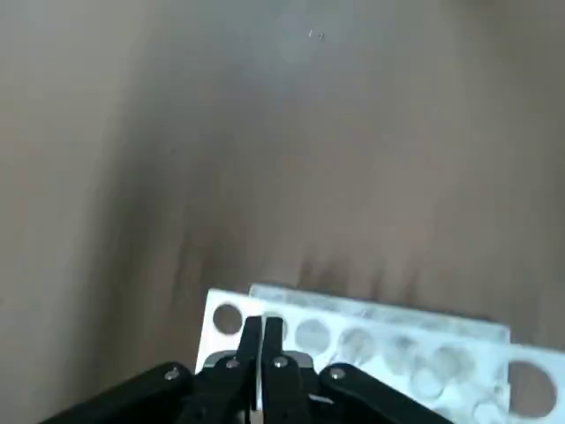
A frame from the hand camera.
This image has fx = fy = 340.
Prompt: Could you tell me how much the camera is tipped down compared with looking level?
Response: 72 deg.

